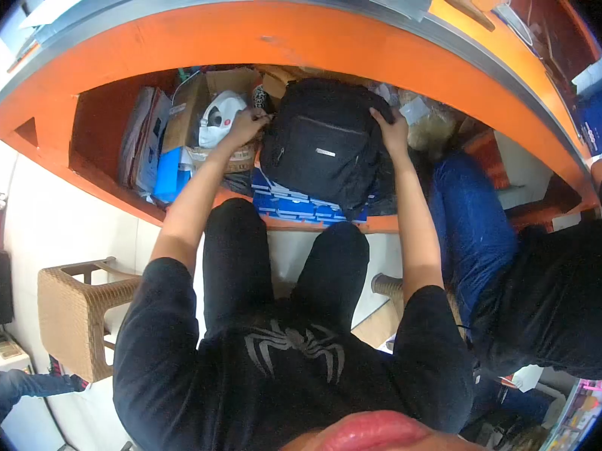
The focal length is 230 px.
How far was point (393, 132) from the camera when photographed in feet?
1.346

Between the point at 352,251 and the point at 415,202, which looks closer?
the point at 415,202

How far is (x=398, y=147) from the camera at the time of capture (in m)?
0.404

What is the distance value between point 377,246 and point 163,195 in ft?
2.860

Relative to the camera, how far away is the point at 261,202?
71.7 centimetres

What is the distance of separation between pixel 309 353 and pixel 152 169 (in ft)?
2.126

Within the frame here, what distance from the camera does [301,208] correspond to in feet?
2.424

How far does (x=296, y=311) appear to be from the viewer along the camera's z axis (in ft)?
1.867

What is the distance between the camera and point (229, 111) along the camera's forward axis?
552 millimetres

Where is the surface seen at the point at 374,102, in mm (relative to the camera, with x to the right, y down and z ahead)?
(159, -264, 428)

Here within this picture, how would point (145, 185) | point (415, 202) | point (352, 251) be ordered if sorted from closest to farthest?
1. point (415, 202)
2. point (145, 185)
3. point (352, 251)

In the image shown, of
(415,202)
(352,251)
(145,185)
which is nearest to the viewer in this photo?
(415,202)

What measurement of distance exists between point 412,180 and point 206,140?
0.538m

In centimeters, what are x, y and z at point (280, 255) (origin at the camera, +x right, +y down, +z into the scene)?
(-8.6, 12.4, 95.3)

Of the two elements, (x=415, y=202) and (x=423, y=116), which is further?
(x=423, y=116)

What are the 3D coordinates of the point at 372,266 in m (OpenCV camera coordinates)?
(0.320, 0.180, 0.983)

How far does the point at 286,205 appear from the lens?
2.386 feet

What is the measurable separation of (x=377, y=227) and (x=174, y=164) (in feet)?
2.341

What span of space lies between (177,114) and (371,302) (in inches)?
40.70

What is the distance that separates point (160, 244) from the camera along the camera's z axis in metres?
0.296

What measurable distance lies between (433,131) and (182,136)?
0.958 m

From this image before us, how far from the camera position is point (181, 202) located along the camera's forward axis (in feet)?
1.093
